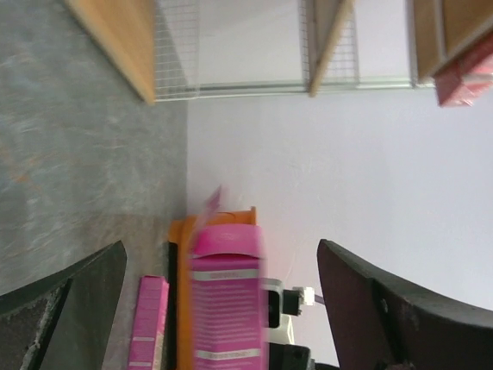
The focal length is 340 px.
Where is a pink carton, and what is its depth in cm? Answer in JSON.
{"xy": [230, 310], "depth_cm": 13.8}
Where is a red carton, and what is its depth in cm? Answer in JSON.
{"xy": [470, 75], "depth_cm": 39.8}
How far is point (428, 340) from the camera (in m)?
0.068
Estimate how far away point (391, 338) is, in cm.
8.3
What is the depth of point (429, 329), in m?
0.068
